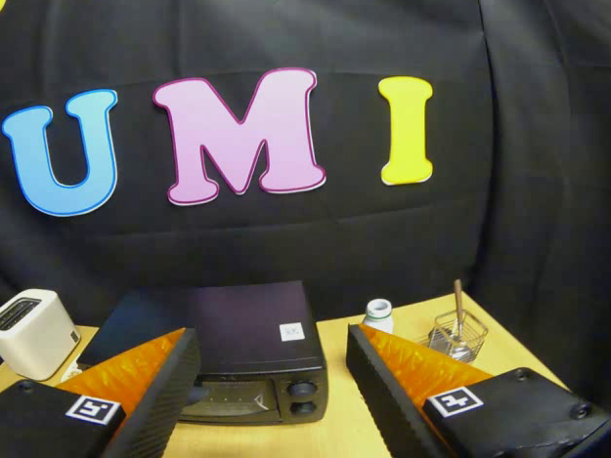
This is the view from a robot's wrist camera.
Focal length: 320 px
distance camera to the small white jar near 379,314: 485 millimetres
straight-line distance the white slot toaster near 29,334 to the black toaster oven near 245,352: 474 millimetres
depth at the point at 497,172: 875 millimetres
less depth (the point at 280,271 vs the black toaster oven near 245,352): the black toaster oven near 245,352
